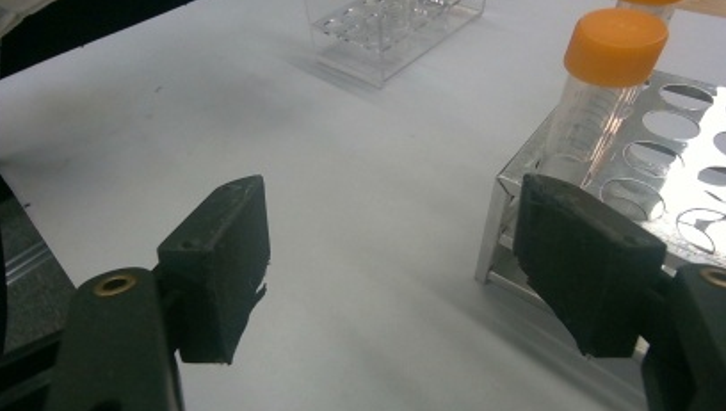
> Estimate the real-world distance between the point at 604,388 and the metal rack at 691,196.
[a] 159 mm
[b] 45 mm
[c] 300 mm
[d] 84 mm
[d]
> Less than 110 mm between the lens and the point at 191,401?
[a] No
[b] Yes
[a]
> What's the depth of the point at 294,59 in this frame?
[a] 619 mm
[b] 1082 mm
[c] 355 mm
[c]
